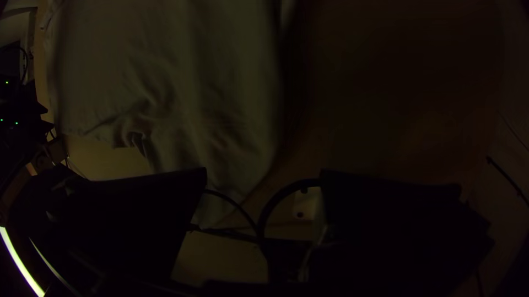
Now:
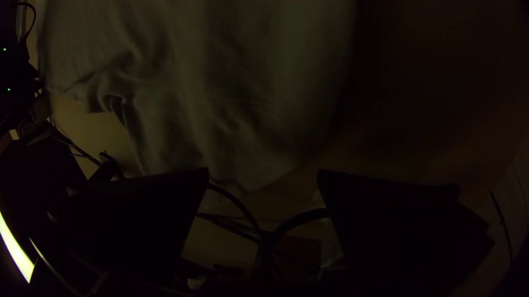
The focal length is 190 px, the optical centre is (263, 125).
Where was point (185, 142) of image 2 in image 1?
[193, 163]
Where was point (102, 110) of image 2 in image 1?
[125, 145]
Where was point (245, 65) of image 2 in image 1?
[225, 101]
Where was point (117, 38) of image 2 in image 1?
[135, 90]
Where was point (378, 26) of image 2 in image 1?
[306, 56]
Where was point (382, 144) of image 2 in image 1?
[337, 140]
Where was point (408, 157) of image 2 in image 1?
[366, 147]
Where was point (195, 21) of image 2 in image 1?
[190, 76]
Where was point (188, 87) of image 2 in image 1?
[191, 121]
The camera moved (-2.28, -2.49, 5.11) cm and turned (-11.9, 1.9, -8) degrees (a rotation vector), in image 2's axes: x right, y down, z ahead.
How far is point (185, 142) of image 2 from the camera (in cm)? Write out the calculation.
Match in image 1: (193, 163)
Lens distortion: small
Without the rotation = (193, 163) rotated by (11.9, -1.9, 8) degrees = (185, 113)
Disparity in y = 113 - 142 = -29 px
Pixels from centre = 113 - 125 = -12 px
Depth = (focal length * move down - pixels from centre * move ahead) / disparity = (190 * (-2.49) - (-12) * 5.11) / (-29) = (-473.1 - (-61.32)) / (-29) = -411.78 / (-29) = 14.2 cm
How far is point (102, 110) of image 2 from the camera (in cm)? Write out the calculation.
Match in image 1: (125, 145)
Lens distortion: too large to triangulate
Depth ~ 14.1 cm
